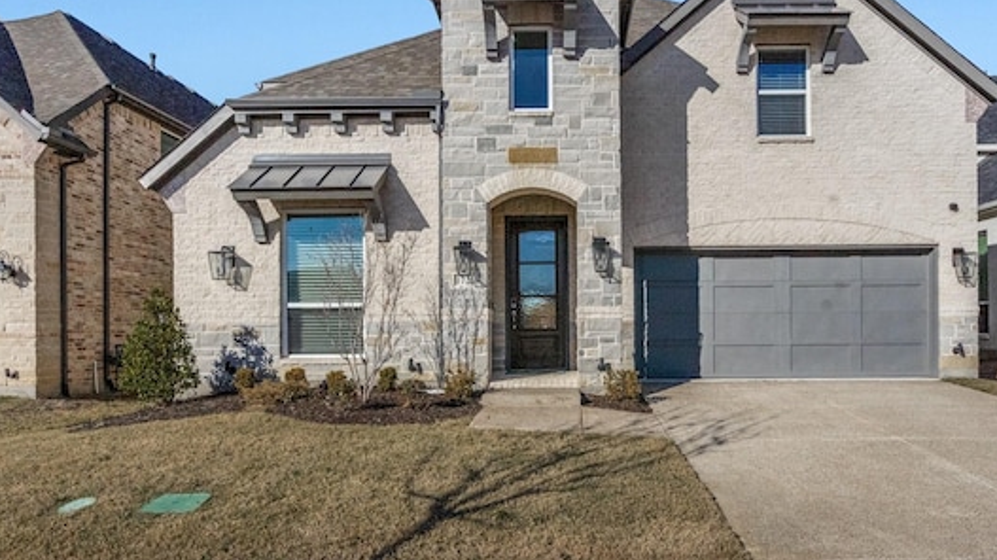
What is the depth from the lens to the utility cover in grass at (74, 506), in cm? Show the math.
Opposite edges: (58, 513), (95, 497)
Physical size across the view ≈ 33.2 cm
Apparent size = √((95 - 58)² + (513 - 497)²) = 40 px
Focal length ≈ 610 px
Distance = focal length × physical size / apparent size = 610 × 33.2 / 40 = 506.3 cm
